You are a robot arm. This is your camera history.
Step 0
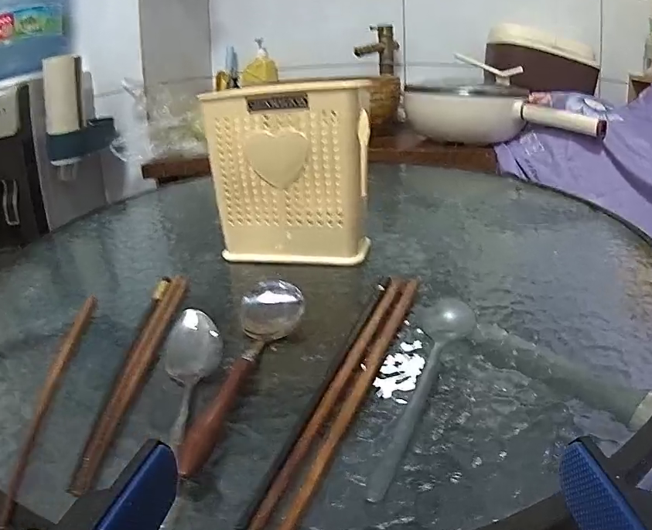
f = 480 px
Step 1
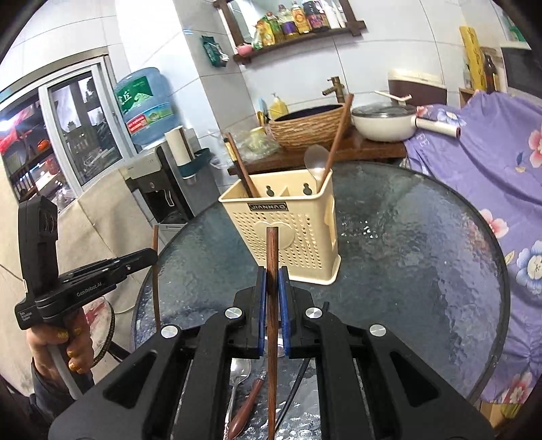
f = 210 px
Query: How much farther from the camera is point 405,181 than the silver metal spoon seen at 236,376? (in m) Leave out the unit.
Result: 0.241
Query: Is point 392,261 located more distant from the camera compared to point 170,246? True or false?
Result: False.
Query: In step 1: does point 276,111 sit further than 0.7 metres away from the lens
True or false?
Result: True.
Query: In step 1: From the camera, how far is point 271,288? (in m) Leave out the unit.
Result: 0.113
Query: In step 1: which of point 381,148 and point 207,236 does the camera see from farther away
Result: point 381,148
